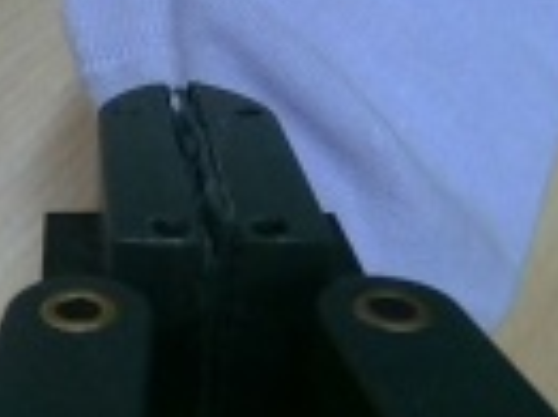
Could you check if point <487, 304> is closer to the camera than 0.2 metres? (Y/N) Y.
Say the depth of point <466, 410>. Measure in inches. Maybe 2.6 inches.
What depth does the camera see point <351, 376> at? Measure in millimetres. Point <351, 376> sits about 69 millimetres away.
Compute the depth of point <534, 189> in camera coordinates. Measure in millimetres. About 169 millimetres.
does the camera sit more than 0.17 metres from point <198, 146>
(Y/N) N.
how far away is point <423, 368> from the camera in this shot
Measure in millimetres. Close to 69 millimetres.
